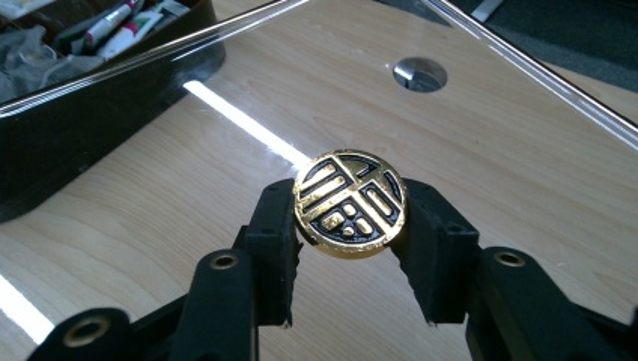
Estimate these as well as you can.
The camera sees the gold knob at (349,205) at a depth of 9 centimetres.
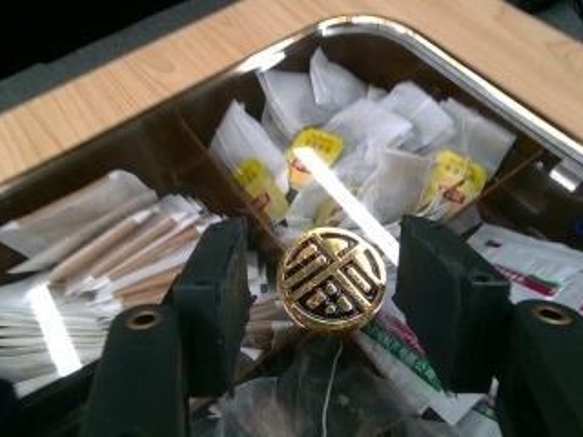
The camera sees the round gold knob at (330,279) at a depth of 12 centimetres.
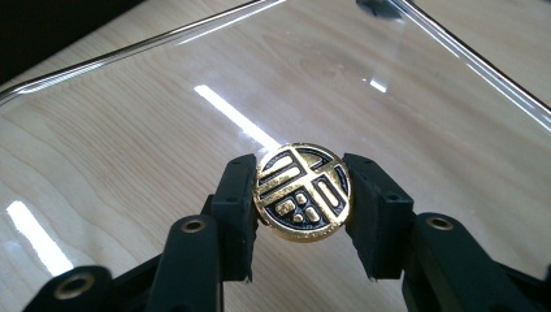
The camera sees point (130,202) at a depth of 16 centimetres.
